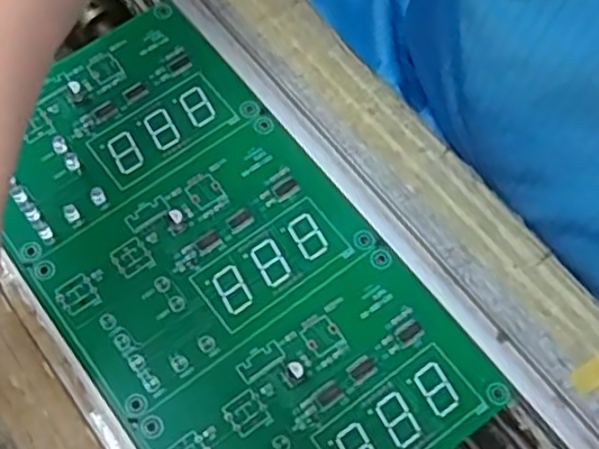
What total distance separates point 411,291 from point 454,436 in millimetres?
57

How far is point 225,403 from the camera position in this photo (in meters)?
0.280

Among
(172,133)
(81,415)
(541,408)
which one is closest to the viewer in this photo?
(81,415)

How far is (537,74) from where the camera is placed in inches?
11.44

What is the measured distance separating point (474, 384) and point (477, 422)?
1.4 centimetres

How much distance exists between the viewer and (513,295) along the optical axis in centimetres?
29.8

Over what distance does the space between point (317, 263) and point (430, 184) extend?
0.184 ft

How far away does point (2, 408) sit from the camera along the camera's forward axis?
0.851 feet

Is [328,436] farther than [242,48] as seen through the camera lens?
No

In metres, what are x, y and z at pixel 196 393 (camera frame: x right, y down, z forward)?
(-0.040, 0.064, 0.280)

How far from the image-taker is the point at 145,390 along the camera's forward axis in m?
0.278

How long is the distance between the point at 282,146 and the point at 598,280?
146 millimetres

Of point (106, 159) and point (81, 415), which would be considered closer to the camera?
point (81, 415)

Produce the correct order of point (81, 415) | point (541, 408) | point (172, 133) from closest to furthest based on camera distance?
point (81, 415) → point (541, 408) → point (172, 133)

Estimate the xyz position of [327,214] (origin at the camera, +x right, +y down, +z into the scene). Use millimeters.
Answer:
(11, -4, 315)

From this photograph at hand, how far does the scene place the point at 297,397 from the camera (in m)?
0.283

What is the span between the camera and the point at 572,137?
299mm

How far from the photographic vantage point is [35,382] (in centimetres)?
26.5

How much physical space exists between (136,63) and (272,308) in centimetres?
13.1

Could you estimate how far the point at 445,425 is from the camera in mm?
286

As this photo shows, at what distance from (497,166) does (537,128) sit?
42 millimetres

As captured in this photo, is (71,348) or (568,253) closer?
(71,348)

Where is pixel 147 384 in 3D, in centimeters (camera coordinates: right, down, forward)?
(-5.8, 6.1, 27.9)
